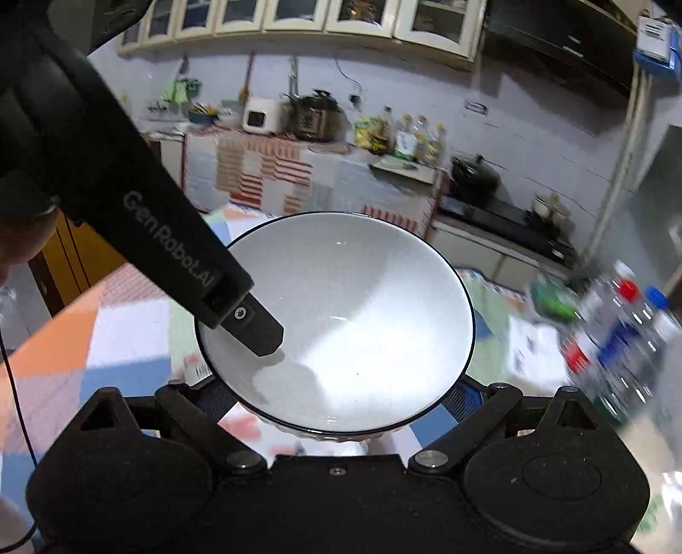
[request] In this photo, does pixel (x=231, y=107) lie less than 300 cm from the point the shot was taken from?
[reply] Yes.
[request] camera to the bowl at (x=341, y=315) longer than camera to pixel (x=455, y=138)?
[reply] No.
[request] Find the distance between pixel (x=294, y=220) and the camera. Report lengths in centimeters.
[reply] It's 15.3 cm away.
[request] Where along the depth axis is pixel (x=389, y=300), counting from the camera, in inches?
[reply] I'd say 6.0 in.
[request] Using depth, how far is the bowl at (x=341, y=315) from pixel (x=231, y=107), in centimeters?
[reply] About 190.9 cm.
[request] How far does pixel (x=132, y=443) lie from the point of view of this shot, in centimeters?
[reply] Roughly 5.1 cm.
